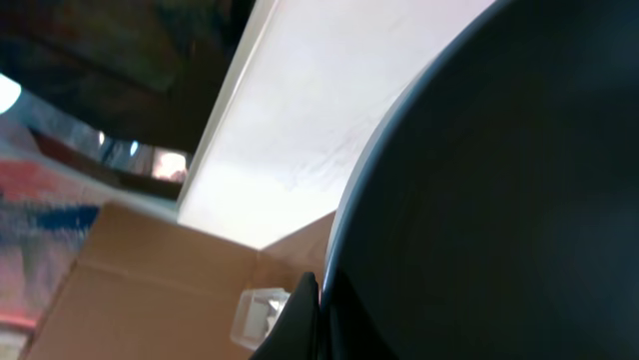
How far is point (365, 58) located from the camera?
417 mm

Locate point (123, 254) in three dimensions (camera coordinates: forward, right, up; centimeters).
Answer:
(114.4, -68.8, -27.0)

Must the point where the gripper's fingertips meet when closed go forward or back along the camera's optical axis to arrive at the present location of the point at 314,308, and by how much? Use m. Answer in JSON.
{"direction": "back", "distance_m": 0.023}

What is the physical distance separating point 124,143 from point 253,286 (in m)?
0.76

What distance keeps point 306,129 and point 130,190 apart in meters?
0.96

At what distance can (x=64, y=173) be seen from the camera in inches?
45.45

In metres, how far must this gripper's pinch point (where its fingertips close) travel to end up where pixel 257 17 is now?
0.44

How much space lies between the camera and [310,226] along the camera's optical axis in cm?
97.7

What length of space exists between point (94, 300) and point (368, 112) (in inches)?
43.55

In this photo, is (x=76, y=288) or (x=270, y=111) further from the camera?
(x=76, y=288)

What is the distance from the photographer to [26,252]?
102.9 cm

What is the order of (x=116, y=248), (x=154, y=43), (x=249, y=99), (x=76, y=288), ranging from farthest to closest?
1. (x=154, y=43)
2. (x=116, y=248)
3. (x=76, y=288)
4. (x=249, y=99)

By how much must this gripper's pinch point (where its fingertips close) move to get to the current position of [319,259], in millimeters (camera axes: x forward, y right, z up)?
(740, 9, -173)

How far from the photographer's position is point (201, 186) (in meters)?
0.91

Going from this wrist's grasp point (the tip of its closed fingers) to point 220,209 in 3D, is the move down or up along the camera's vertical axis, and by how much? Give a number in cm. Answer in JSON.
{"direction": "down", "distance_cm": 6.4}

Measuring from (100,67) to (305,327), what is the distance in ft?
5.41

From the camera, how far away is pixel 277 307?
32.28 inches

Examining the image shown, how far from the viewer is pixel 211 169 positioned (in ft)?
2.64

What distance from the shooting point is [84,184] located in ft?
3.83

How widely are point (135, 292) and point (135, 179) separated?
409mm

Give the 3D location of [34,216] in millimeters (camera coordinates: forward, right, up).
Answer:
(1071, -943, -126)

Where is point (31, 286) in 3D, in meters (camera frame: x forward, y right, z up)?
(1.005, -0.893, -0.338)

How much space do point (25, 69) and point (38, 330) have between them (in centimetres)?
94.5

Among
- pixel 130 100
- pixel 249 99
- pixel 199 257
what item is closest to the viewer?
pixel 249 99

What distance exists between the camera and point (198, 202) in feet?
3.37

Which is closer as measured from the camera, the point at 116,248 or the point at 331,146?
the point at 331,146

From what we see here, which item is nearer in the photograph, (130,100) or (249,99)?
(249,99)
